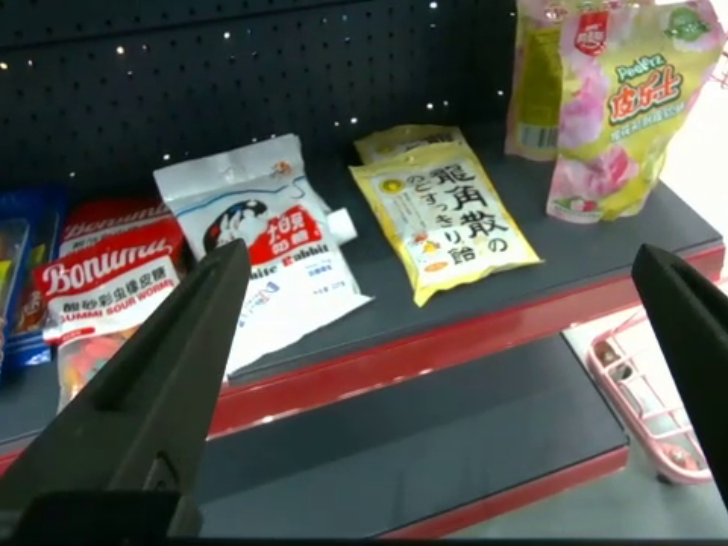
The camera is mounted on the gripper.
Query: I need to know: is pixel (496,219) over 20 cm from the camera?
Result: yes
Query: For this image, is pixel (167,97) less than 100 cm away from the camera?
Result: yes
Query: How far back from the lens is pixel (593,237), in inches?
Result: 19.4
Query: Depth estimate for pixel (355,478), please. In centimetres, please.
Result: 72.0
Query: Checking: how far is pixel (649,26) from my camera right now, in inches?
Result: 16.6
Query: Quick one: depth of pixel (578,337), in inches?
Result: 32.6
